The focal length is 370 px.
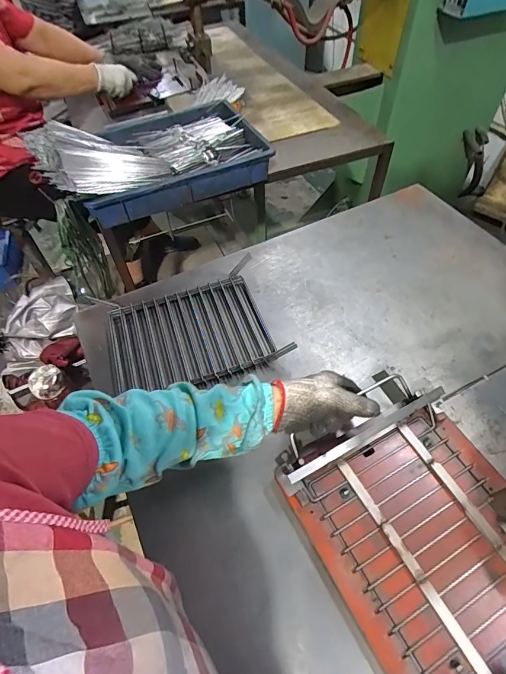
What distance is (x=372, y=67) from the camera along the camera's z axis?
152.5 centimetres

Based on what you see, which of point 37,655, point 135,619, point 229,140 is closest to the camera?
point 37,655

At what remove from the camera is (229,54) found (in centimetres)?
152.9

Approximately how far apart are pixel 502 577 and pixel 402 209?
2.275ft

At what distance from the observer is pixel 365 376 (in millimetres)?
576

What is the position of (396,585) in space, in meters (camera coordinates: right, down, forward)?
(0.154, 0.268, 0.404)

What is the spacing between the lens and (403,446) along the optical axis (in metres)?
0.49

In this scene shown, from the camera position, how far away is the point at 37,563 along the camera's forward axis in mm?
211

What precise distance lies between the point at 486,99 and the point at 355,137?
1.03m

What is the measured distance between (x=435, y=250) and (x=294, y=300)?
1.012 ft

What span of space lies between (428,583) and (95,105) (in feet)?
4.79

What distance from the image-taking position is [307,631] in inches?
15.54

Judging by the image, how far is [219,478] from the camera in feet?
1.62

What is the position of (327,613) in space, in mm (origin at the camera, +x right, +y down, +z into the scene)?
(80, 296, 400)

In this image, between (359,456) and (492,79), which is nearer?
(359,456)

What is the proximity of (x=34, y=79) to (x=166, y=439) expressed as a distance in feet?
3.53

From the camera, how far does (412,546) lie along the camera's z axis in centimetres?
42.5

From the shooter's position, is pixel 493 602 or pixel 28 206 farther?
pixel 28 206

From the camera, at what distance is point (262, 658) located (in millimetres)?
384

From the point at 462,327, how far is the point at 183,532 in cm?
52.9

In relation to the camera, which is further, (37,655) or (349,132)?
(349,132)

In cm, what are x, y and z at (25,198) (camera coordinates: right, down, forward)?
(-65.7, -40.2, 108.2)

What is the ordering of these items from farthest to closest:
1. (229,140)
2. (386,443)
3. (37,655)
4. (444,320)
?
(229,140) > (444,320) > (386,443) > (37,655)
